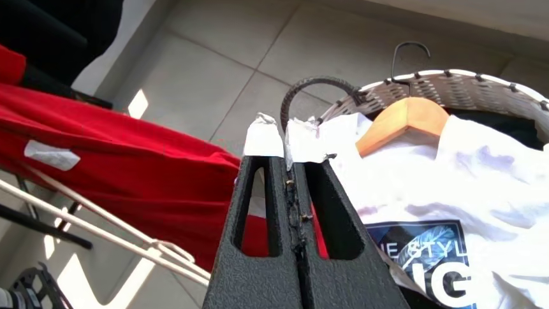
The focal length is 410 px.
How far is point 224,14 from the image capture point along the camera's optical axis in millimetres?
1366

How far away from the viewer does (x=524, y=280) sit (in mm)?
392

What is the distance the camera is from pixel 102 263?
51.65 inches

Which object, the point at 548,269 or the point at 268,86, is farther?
the point at 268,86

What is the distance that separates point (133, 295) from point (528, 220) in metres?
1.070

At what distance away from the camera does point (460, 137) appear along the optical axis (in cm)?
49.1

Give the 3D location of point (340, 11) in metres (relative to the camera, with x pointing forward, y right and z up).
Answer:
(1.105, 0.173, 0.381)

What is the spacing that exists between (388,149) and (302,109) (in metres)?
0.509

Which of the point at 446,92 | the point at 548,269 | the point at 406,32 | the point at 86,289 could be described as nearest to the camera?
the point at 548,269

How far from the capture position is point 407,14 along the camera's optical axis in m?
0.926

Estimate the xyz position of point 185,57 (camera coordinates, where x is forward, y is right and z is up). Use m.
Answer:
(1.393, -0.307, 0.334)

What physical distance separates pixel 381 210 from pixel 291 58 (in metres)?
0.722

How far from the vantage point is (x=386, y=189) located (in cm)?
51.1

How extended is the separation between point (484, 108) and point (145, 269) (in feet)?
3.316

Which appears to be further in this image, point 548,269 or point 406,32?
point 406,32

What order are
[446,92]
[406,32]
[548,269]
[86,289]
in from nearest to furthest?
[548,269]
[446,92]
[406,32]
[86,289]

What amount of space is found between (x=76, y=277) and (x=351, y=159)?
3.857 ft

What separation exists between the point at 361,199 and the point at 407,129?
0.110 m

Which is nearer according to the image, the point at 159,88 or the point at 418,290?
the point at 418,290

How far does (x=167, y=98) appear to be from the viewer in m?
1.360

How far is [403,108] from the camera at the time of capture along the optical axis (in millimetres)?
551

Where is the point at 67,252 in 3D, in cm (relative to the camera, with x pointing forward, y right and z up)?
(142.8, -73.8, -35.1)

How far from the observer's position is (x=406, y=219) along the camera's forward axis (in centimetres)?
48.4
